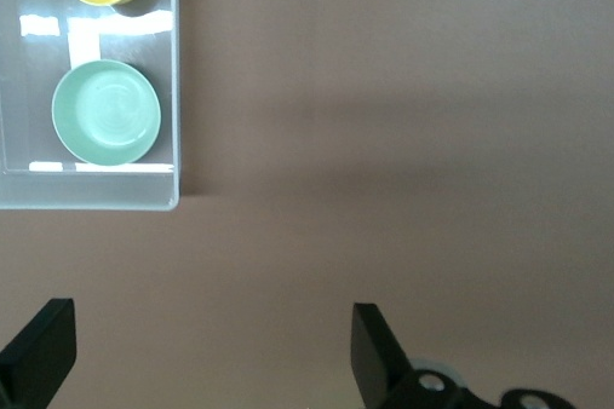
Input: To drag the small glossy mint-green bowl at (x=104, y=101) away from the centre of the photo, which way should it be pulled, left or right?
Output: left
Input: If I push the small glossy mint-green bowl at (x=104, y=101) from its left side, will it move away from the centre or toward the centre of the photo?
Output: toward the centre
